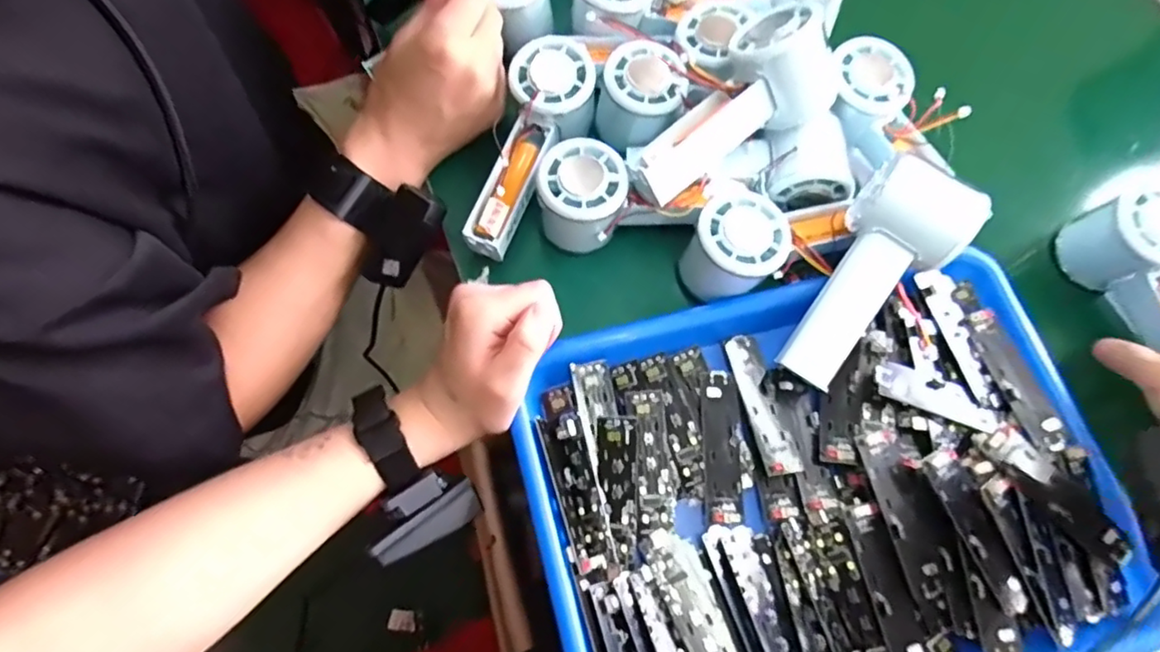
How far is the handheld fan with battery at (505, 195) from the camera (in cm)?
43.8
